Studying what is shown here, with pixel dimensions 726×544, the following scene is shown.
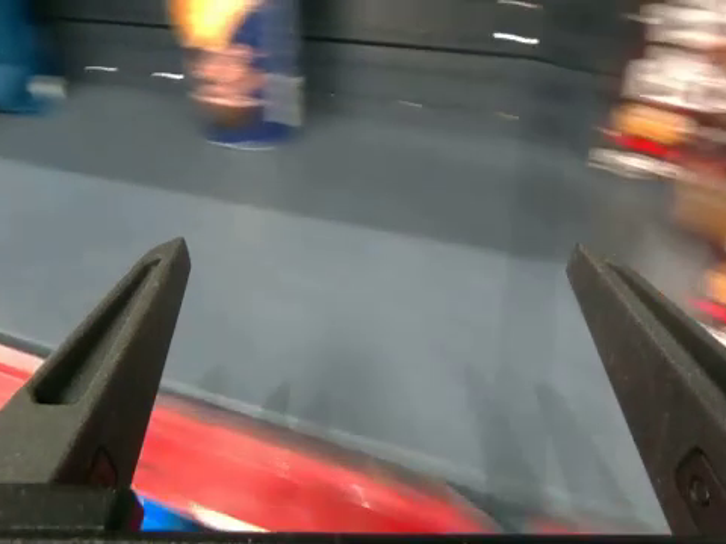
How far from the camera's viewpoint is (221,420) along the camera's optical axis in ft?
0.636

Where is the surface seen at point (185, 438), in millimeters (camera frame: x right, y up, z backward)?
(-67, -63, -187)

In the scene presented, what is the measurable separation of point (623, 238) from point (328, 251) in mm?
168

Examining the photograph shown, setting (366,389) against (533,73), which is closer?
(366,389)

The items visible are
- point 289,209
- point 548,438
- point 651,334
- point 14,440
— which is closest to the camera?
point 14,440

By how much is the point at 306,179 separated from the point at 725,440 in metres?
0.289

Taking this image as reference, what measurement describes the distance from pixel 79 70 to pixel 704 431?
55.9 cm

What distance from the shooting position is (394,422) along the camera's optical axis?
0.195 meters

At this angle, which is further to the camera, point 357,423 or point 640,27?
point 640,27

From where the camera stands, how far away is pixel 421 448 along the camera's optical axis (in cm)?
18.7

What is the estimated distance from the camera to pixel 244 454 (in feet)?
0.597

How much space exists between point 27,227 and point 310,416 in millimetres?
223

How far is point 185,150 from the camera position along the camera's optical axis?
367mm

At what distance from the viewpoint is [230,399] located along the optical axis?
0.201m

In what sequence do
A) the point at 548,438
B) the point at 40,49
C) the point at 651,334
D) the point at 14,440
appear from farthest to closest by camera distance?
the point at 40,49, the point at 548,438, the point at 651,334, the point at 14,440

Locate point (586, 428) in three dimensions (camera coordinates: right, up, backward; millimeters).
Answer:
(85, -60, -193)

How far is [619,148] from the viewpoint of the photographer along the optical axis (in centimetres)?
33.3

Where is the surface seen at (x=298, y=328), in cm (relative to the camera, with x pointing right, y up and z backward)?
(-3.0, -2.6, -23.1)

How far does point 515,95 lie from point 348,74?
13.0 centimetres

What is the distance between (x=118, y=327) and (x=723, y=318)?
22.6 cm

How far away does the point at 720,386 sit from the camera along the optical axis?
8.4 cm

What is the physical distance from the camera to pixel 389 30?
1.215 feet
